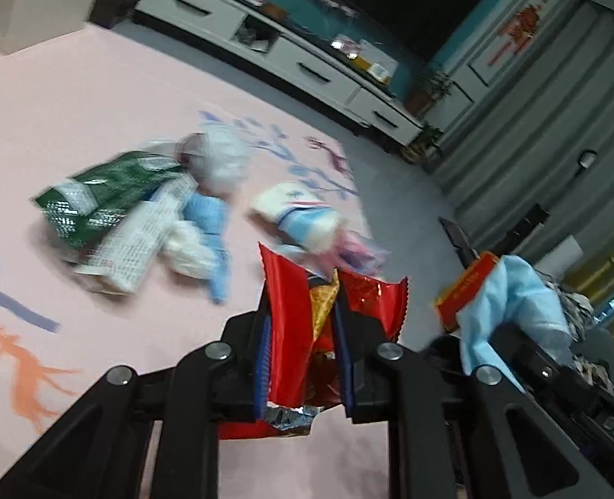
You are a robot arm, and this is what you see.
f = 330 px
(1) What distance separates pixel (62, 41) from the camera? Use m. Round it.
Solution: Pixel (62, 41) sits about 0.31 m away.
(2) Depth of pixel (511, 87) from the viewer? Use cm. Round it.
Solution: Close to 207 cm.
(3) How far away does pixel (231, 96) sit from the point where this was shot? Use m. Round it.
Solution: Depth: 0.50 m.
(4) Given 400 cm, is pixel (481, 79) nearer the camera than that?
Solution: Yep.
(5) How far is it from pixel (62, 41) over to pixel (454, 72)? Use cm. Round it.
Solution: It's about 255 cm.
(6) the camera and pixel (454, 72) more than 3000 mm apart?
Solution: Nope.
